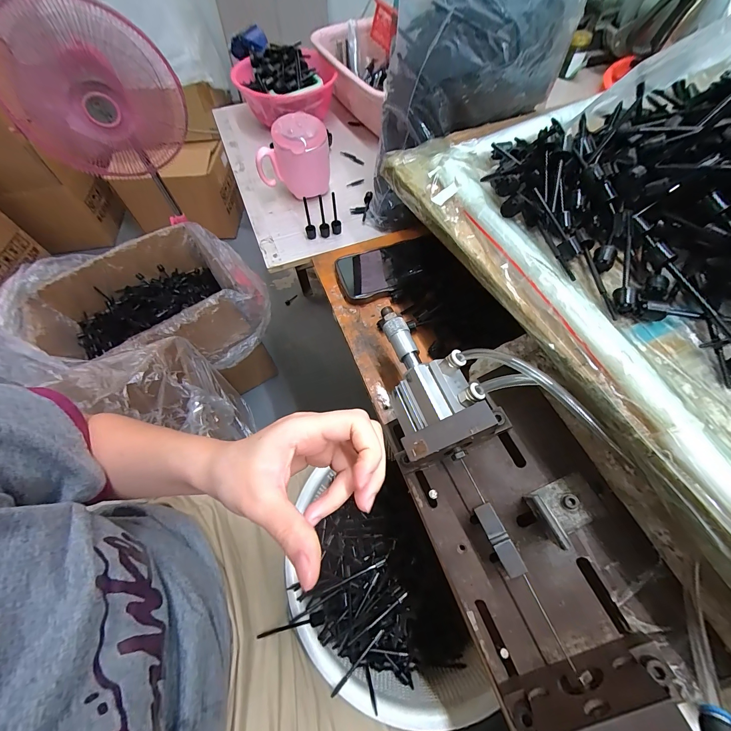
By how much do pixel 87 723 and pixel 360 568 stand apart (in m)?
0.312

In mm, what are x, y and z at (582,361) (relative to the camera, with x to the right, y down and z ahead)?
(148, -3, 218)

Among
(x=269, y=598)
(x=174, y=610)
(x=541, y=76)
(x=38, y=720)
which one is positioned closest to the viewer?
(x=38, y=720)

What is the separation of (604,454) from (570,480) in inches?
1.81

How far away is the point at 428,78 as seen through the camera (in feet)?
1.104

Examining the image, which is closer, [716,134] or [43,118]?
[716,134]

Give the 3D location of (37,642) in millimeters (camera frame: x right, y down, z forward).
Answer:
(-176, 149, 170)

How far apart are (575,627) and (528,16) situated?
1.698 ft

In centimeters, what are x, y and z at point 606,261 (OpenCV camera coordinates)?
(18.7, -8.1, 24.7)

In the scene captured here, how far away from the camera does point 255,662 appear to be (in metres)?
0.353

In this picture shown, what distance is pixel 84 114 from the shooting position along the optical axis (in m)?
0.698

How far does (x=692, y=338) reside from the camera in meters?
0.226

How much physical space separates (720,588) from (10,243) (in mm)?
2072

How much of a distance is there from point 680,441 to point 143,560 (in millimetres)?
368

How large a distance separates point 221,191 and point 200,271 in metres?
0.567

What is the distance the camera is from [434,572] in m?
0.429

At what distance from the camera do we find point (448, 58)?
328mm

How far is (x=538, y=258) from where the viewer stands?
0.244m

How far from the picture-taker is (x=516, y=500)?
269mm

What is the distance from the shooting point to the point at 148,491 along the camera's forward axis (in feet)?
0.917

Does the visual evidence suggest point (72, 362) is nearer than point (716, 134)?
No

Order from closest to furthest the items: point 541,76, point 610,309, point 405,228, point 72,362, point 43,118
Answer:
point 610,309 < point 541,76 < point 405,228 < point 72,362 < point 43,118

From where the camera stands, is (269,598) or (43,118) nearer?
(269,598)
